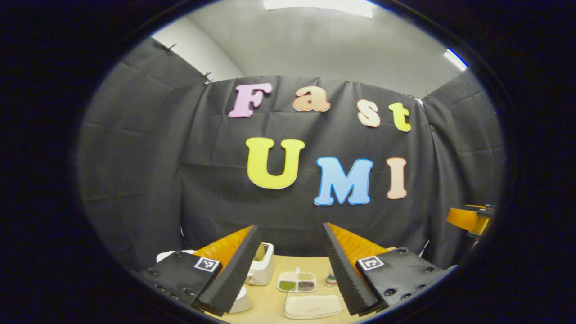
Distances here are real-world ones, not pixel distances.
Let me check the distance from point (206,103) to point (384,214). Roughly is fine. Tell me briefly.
About 1.44 meters, straight-line.

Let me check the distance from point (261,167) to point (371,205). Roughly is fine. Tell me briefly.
About 0.66 meters, straight-line.

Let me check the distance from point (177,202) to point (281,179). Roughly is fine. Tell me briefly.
About 0.70 meters, straight-line.

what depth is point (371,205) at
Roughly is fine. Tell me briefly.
0.68 meters or so.

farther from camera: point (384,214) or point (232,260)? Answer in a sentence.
Point (384,214) lies farther out.

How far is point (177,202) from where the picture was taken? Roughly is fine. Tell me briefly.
0.68 meters, roughly.

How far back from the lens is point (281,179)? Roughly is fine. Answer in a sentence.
It's roughly 0.75 meters from the lens.

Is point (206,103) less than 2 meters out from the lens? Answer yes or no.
Yes.

